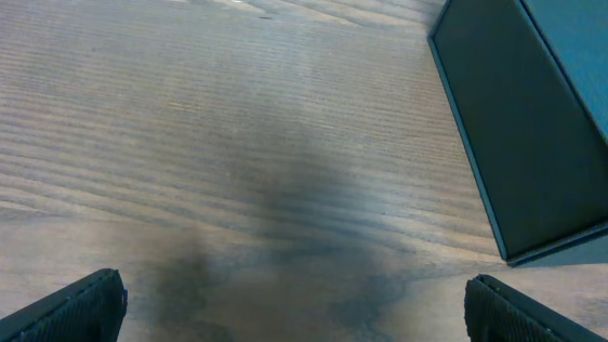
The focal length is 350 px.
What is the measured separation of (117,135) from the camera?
0.678 ft

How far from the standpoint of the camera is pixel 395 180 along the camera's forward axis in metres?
0.21

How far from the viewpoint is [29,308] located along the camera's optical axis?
0.223 feet

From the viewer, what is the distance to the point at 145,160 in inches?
7.91

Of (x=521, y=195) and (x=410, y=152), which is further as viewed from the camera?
(x=410, y=152)

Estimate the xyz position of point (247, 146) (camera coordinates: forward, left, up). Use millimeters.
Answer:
(213, 35, 15)

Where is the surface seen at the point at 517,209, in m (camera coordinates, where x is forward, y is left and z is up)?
(0.184, -0.111, -0.020)

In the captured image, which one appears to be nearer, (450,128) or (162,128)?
(162,128)

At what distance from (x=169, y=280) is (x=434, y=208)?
0.494 ft

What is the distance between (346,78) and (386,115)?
0.130ft

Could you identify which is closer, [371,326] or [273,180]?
[371,326]

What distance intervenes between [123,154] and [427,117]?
195 millimetres

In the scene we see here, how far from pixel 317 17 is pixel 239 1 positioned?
0.207ft

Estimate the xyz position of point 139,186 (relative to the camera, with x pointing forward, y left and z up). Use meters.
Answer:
(0.193, 0.092, -0.009)

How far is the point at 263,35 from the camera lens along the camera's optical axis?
26.1 centimetres

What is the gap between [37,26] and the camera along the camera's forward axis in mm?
240

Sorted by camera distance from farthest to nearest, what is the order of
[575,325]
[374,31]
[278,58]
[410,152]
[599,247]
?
[374,31] → [278,58] → [410,152] → [599,247] → [575,325]

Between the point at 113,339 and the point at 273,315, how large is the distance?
0.296ft

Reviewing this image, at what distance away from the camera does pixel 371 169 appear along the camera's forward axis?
0.21m

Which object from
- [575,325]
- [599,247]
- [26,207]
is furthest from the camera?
[26,207]

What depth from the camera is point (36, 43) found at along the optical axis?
0.764 feet

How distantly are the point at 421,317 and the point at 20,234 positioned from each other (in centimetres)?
20.7

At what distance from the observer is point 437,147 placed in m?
0.23
